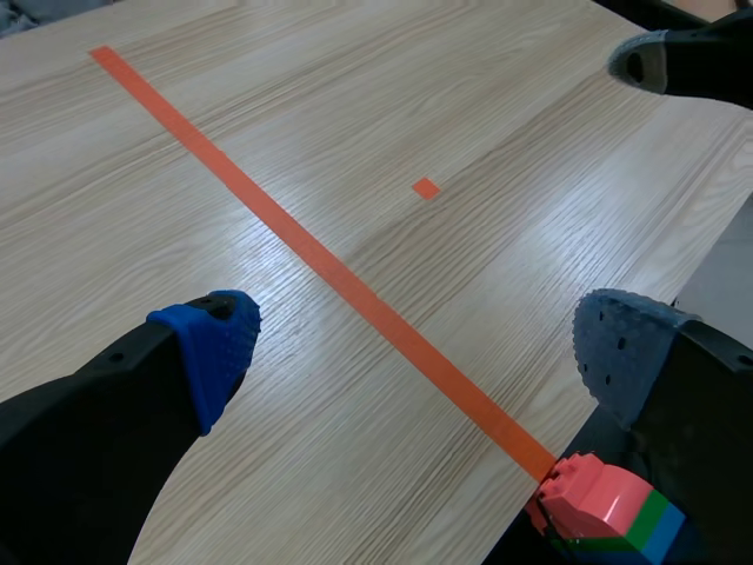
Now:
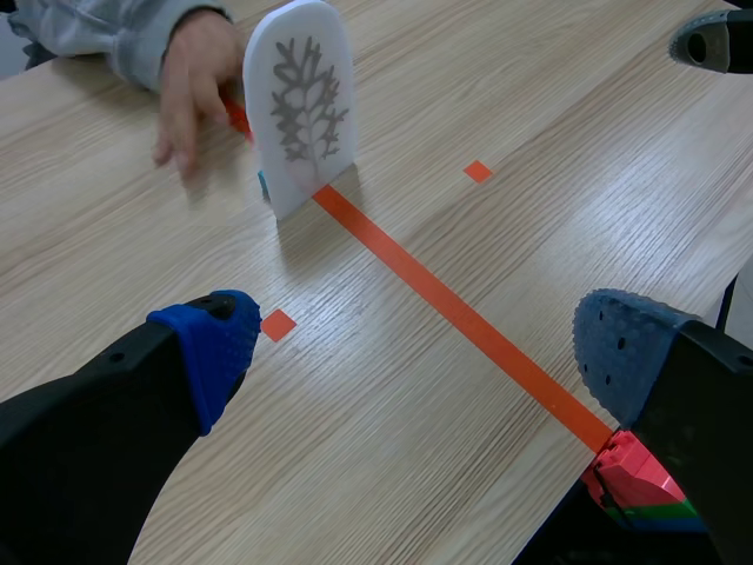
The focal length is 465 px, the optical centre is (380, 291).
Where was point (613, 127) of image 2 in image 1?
[559, 150]
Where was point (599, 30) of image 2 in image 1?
[547, 56]
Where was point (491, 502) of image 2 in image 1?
[430, 537]
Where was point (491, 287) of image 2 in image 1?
[435, 308]
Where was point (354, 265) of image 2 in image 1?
[293, 282]
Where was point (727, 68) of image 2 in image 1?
[664, 90]
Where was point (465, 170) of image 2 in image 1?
[413, 186]
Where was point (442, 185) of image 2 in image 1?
[389, 201]
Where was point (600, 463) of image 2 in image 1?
[543, 493]
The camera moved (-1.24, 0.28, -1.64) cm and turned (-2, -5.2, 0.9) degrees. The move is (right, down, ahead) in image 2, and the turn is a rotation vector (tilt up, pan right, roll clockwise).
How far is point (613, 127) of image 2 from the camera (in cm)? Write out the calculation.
In image 1: (559, 150)
Lens distortion: small
With the camera's turn undone = (559, 150) rotated by (2, 5.2, -0.9) degrees = (609, 123)
Parallax in x = 609 - 613 = -4 px, too small to triangulate
Depth ≈ 43.3 cm
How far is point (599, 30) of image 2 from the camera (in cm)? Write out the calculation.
In image 1: (547, 56)
Lens distortion: small
With the camera's turn undone = (547, 56) rotated by (2, 5.2, -0.9) degrees = (596, 23)
Parallax in y = 23 - 30 = -7 px, too small to triangulate
Depth ≈ 50.6 cm
